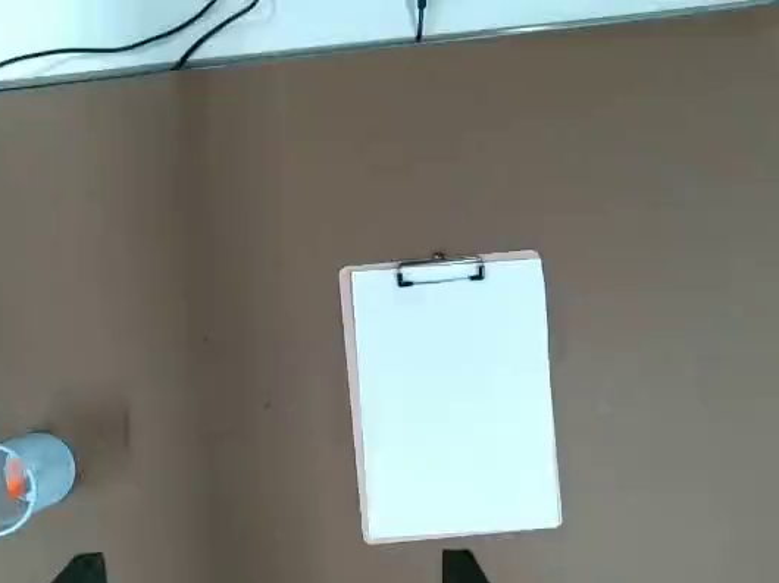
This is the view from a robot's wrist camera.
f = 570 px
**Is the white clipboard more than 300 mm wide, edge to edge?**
No

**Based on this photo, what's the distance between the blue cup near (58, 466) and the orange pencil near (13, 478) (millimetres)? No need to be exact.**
43 mm

